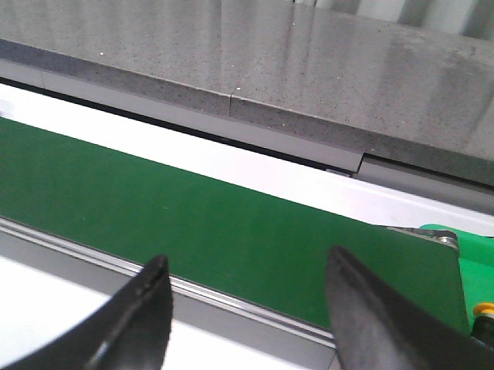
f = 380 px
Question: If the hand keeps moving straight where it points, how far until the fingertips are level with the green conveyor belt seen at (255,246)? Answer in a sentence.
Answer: Measured along the approach axis, the fingertips are short of the green conveyor belt seen at (255,246) by 24.8 centimeters.

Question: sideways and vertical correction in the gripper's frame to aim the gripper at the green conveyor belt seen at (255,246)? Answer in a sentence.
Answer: The in-plane displacement from the gripper axis to the green conveyor belt seen at (255,246) amounts to 0.6 centimeters right and 13.7 centimeters down.

